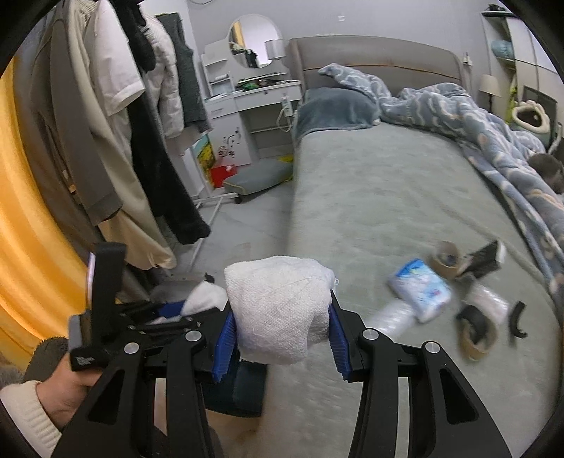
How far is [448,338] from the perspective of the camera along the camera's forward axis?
168mm

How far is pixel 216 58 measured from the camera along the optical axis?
50.05 inches

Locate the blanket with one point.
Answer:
[469,120]

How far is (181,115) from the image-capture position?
2.736 feet

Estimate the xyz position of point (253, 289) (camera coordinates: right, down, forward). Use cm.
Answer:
(-1.3, 2.4, 9.9)

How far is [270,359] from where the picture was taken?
0.315 feet

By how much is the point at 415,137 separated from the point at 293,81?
1.050m

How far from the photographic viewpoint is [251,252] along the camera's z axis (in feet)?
3.291

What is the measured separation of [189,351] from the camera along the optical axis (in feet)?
0.210

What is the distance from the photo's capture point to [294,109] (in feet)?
4.519

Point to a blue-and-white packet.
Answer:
(421,292)

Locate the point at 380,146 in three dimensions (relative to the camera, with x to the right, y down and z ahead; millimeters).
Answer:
(321, -294, 607)

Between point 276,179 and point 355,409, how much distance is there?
4.583 feet

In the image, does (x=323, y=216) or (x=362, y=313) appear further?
(x=323, y=216)

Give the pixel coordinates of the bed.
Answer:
[353, 197]

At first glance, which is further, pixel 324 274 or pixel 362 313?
pixel 362 313

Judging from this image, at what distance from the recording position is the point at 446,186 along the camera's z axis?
385mm

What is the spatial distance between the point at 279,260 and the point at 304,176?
0.473 metres

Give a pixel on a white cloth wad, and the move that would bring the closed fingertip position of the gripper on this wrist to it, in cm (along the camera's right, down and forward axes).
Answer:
[279, 310], offset (-0.2, -0.4, -3.7)

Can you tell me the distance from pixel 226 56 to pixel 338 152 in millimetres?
1534

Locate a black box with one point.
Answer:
(488, 259)
